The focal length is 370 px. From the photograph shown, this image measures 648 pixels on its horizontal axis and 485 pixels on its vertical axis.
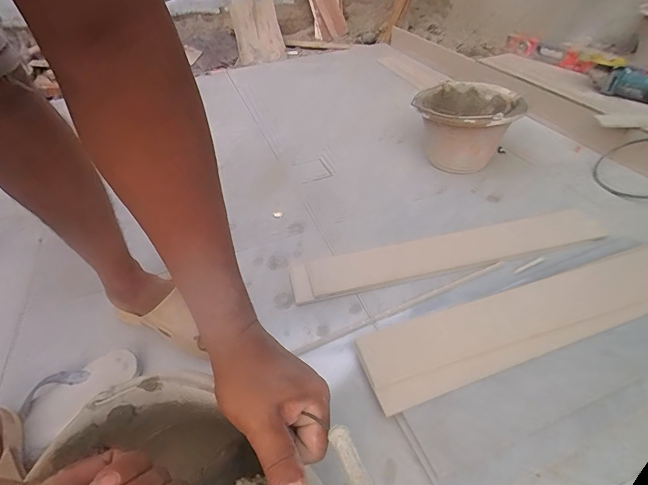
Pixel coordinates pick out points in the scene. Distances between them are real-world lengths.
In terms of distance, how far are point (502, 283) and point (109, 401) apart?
63.9 cm

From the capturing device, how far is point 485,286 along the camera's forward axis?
683mm

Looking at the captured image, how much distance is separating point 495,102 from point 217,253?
955 mm

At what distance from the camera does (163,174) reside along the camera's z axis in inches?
10.06

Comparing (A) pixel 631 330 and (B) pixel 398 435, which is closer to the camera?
(B) pixel 398 435

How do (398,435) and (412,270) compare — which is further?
(412,270)

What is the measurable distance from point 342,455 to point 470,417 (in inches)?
13.10

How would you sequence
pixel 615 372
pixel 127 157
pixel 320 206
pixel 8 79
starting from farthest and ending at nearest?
pixel 320 206 → pixel 615 372 → pixel 8 79 → pixel 127 157

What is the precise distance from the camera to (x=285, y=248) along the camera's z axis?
78.0 cm

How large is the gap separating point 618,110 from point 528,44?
0.47m

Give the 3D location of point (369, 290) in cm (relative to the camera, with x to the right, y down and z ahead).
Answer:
(8.4, 8.8, 68.3)

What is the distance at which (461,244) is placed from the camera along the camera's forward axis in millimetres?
763

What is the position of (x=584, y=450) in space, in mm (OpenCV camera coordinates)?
(334, 268, 477)

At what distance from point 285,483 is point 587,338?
537 millimetres

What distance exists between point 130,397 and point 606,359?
63.2cm

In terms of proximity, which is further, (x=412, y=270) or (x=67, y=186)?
(x=412, y=270)

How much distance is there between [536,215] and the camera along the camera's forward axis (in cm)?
81.6

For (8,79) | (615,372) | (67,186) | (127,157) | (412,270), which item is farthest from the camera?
(412,270)

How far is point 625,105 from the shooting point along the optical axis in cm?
103.5

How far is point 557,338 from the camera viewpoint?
0.56 metres

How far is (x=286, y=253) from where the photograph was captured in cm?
76.8

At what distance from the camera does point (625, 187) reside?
0.88 m

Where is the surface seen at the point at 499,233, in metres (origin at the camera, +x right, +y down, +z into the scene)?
(0.368, -0.021, 0.782)
